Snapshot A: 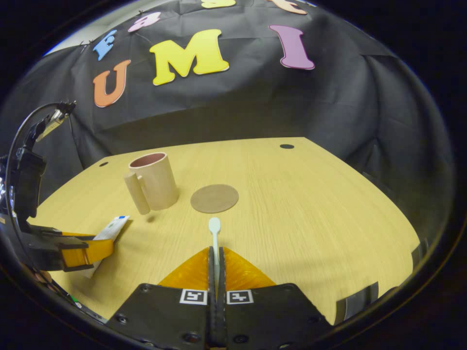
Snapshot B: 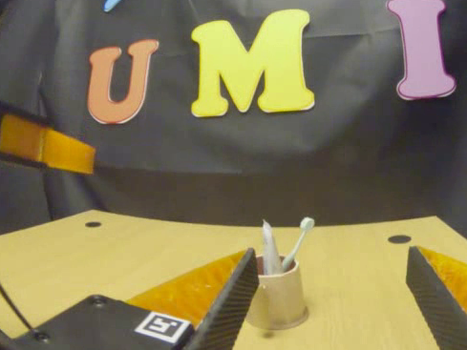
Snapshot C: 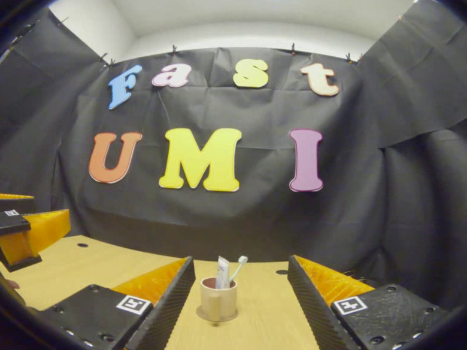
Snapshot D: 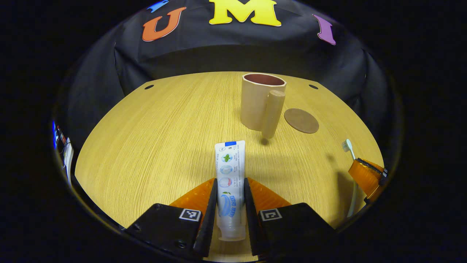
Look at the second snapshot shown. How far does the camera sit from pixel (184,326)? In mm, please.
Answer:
90 millimeters.
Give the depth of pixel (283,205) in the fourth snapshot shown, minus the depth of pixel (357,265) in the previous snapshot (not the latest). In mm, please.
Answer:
-573 millimeters.
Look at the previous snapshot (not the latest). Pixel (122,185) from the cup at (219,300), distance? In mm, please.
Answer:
723 millimeters.
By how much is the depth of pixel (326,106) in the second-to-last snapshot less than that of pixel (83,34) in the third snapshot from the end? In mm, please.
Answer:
261 millimeters.
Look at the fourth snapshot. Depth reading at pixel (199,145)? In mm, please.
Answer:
194 millimeters.
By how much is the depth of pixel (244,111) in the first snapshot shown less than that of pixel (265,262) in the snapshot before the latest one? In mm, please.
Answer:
135 millimeters.
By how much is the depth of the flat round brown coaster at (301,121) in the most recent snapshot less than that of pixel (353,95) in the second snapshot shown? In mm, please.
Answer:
416 millimeters.
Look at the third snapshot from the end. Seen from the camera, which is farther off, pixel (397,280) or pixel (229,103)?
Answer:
Pixel (229,103).
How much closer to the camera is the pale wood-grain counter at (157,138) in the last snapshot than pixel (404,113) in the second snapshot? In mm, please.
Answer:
422 millimeters.
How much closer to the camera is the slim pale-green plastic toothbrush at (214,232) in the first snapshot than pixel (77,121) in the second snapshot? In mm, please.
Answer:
931 millimeters.
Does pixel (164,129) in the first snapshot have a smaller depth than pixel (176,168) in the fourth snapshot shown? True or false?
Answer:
False.
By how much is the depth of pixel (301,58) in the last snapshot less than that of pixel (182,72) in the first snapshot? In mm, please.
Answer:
97 millimeters.
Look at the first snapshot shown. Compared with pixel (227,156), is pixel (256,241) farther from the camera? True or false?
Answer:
False.
